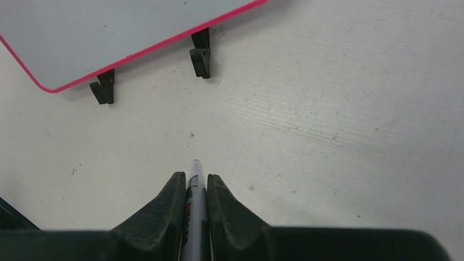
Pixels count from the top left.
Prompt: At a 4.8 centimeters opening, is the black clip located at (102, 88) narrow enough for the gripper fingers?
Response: yes

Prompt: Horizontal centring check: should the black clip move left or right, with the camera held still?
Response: right

